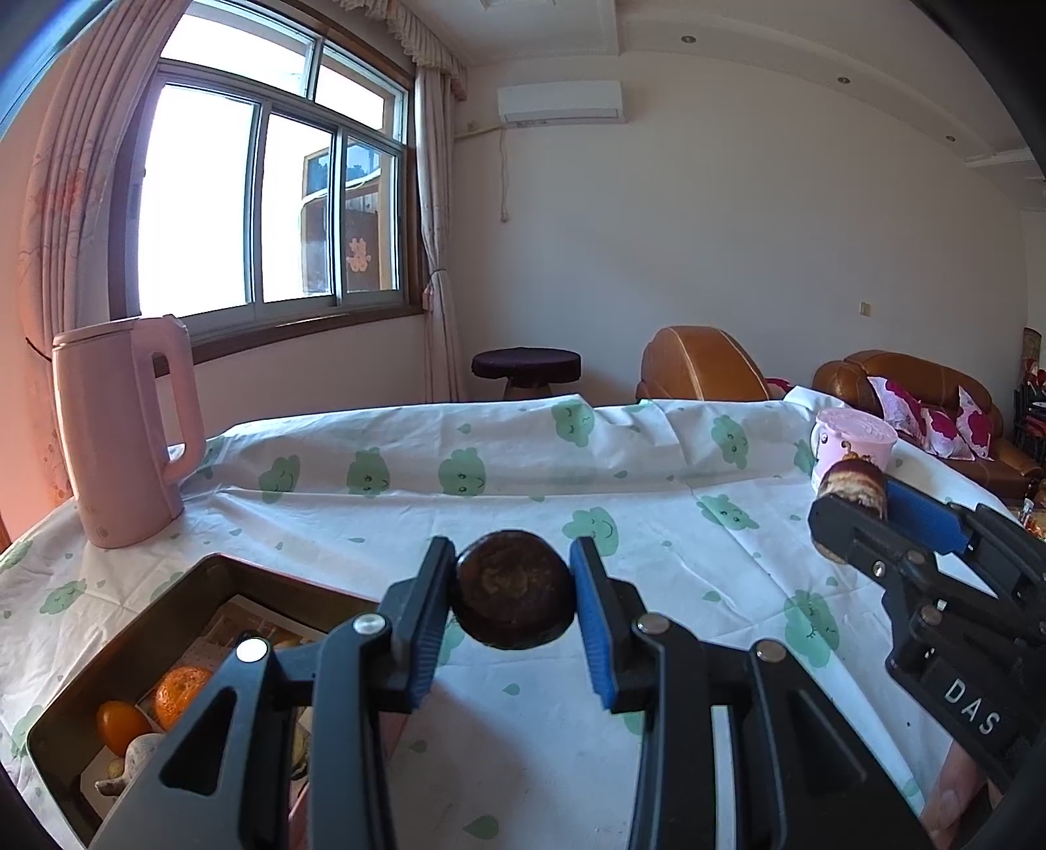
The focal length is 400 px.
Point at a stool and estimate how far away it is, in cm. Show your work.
Pixel: (527, 370)
Opposite edges: (473, 374), (580, 374)
Size in the image = 580 − 473 = 107 px
Real size ≈ 57.0 cm
Depth = focal length × real size / size in the image = 400 × 57.0 / 107 = 213.1 cm
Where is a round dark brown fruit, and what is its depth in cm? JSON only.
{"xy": [514, 599], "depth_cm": 10.2}
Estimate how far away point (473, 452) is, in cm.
37.9
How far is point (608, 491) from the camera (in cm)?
36.8
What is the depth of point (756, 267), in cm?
195.7
